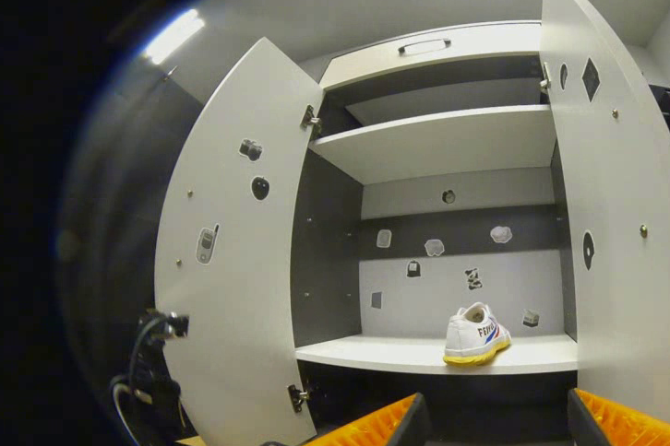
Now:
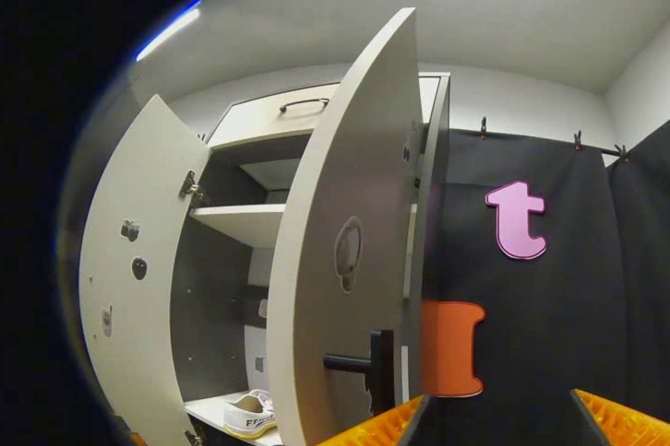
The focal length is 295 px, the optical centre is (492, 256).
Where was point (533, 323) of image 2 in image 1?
hidden
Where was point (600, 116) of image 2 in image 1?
[649, 63]
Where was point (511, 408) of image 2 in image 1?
hidden
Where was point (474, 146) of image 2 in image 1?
hidden
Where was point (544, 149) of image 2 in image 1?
hidden
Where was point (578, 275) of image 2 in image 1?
out of view
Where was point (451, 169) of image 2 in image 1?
hidden
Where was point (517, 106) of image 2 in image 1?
hidden
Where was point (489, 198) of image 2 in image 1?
hidden
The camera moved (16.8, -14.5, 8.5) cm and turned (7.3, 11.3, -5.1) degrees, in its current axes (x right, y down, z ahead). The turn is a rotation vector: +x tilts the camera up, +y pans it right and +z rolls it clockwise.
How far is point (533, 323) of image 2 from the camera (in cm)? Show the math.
Match in image 1: hidden, so can't triangulate
Depth ≈ 79.3 cm
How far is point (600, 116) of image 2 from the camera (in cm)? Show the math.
Match in image 1: (649, 63)
Lens distortion: too large to triangulate
Depth ≈ 167.0 cm
